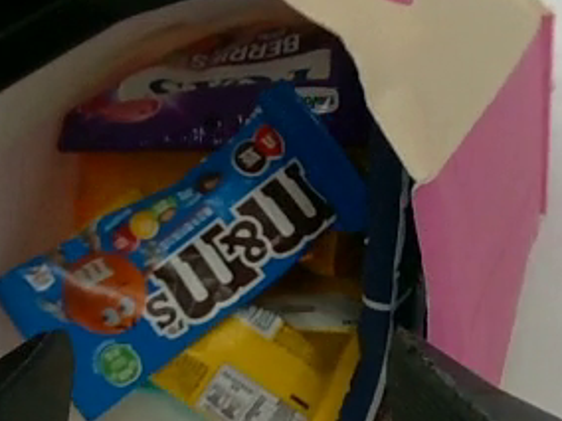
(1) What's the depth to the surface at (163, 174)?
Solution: Roughly 315 mm
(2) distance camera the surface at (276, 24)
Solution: Roughly 318 mm
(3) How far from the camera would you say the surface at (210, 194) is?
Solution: Roughly 288 mm
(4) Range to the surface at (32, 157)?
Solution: Roughly 303 mm
